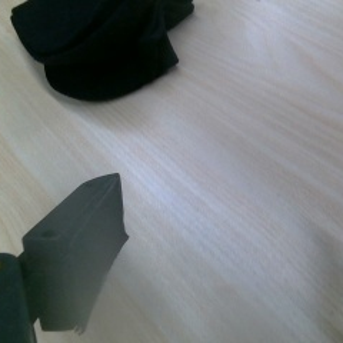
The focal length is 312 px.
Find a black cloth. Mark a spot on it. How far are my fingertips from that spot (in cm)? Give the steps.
Where the fingertips would meet: pixel (237, 189), depth ≈ 11.2 cm
Black cloth: pixel (99, 43), depth ≈ 14.1 cm
Ahead = object depth - fingertip depth = 14.1 - 11.2 = 2.9 cm
Right of the fingertips ≈ -6.1 cm
Down from the fingertips ≈ -6.5 cm
Straight-line distance = sqrt(ahead^2 + right^2 + down^2) = sqrt(2.9^2 + (-6.1)^2 + (-6.5)^2) = 9.4 cm
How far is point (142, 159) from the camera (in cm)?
14.1
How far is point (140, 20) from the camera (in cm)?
14.9
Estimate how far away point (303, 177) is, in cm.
13.3
